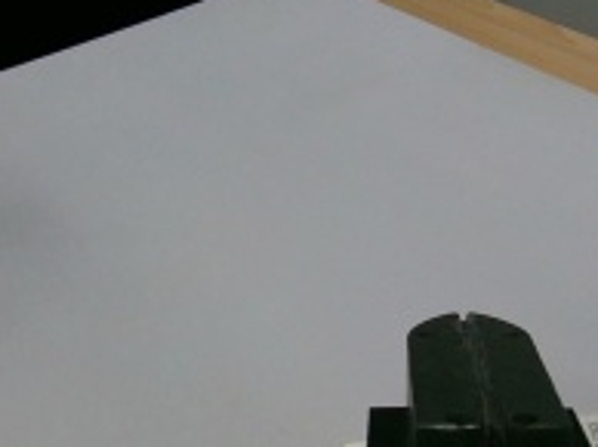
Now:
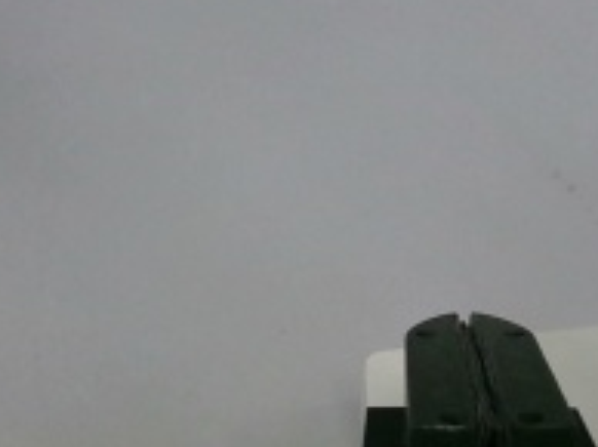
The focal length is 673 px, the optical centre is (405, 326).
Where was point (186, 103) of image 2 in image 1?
[207, 260]
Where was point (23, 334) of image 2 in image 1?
[82, 435]
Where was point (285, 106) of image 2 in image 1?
[283, 264]
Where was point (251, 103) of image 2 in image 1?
[257, 261]
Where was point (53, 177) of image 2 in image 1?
[105, 316]
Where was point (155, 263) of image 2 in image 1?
[184, 382]
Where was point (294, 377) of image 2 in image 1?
out of view
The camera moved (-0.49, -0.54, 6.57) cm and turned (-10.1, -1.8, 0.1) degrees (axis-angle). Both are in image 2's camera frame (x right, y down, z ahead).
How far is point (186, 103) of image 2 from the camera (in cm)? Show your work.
Match in image 1: (207, 260)
Lens distortion: small
With the camera's turn undone = (207, 260) rotated by (10.1, 1.8, -0.1) degrees = (223, 138)
Disparity in x = 223 - 186 = 37 px
Pixels from centre = 223 - 405 = -182 px
Depth = (focal length × move right - pixels from centre × move ahead) / disparity = (673 × (-0.49) - (-182) × 6.57) / 37 = (-329.77 - (-1195.74)) / 37 = 865.97 / 37 = 23.4 cm
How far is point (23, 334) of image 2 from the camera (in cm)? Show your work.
Match in image 1: (82, 435)
Lens distortion: small
With the camera's turn undone = (82, 435) rotated by (10.1, 1.8, -0.1) degrees = (112, 315)
Disparity in x = 112 - 23 = 89 px
Pixels from centre = 112 - 405 = -293 px
Depth = (focal length × move right - pixels from centre × move ahead) / disparity = (673 × (-0.49) - (-293) × 6.57) / 89 = (-329.77 - (-1925.01)) / 89 = 1595.24 / 89 = 17.9 cm
